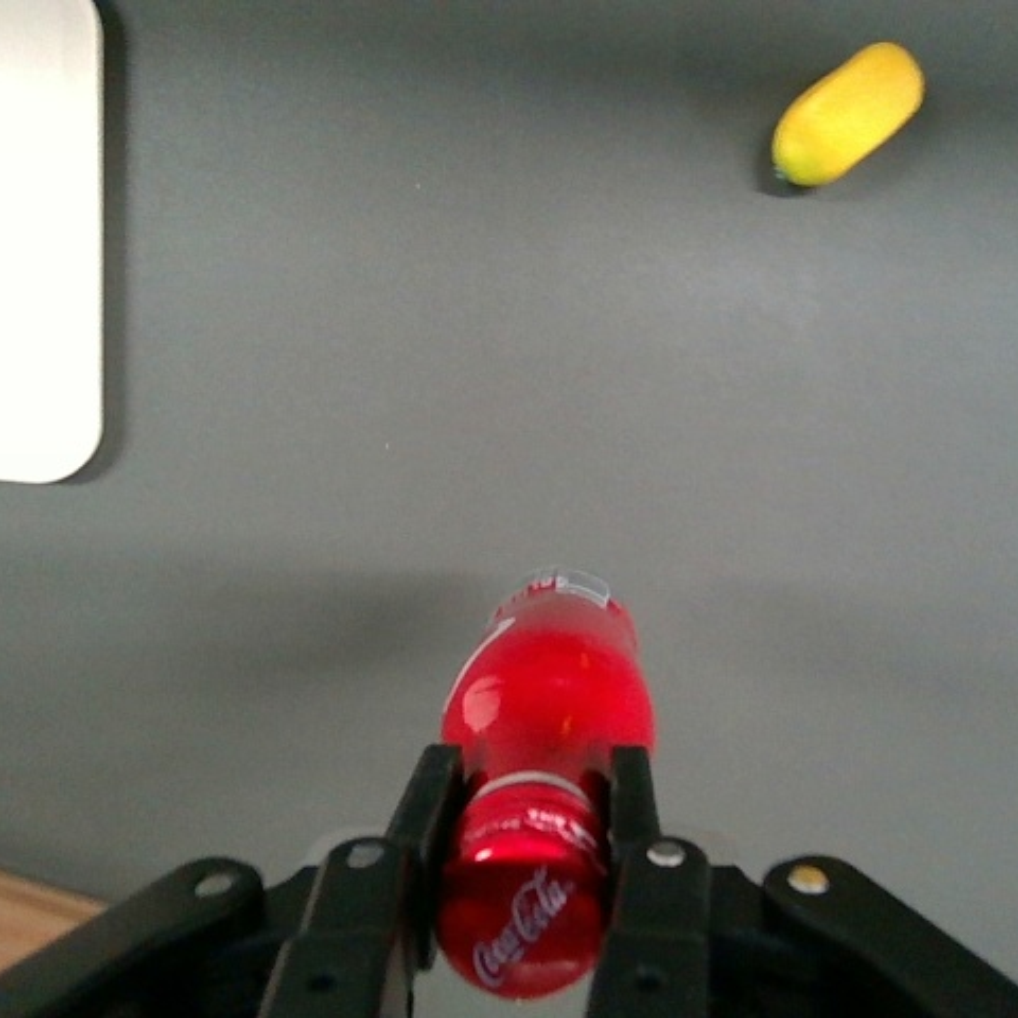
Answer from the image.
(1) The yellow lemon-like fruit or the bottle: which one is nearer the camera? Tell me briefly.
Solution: The bottle, it seems.
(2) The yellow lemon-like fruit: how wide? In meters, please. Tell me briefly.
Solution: About 0.045 meters across.
